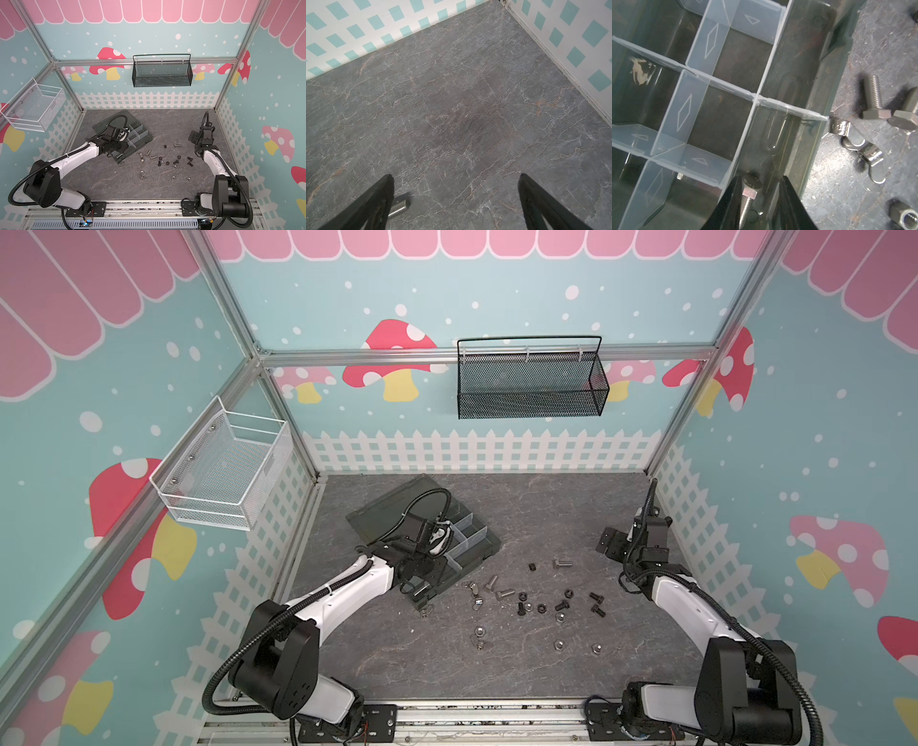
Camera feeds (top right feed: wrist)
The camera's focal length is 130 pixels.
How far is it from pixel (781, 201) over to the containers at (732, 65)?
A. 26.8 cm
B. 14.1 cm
B
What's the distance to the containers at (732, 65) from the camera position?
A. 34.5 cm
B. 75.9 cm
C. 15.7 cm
C
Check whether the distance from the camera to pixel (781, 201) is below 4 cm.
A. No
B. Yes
A
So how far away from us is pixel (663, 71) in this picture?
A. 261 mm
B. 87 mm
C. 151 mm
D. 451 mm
C
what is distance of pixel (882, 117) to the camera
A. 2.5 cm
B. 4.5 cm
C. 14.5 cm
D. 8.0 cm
C
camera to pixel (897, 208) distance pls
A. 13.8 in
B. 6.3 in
B
